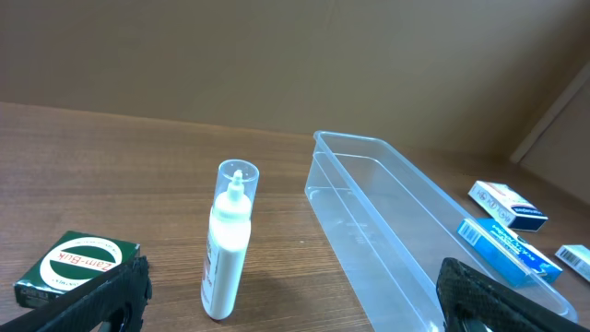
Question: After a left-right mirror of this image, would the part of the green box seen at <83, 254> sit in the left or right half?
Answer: right

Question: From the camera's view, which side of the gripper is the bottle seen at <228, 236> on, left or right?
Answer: left

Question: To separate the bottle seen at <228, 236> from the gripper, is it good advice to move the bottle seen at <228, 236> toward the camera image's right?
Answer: no

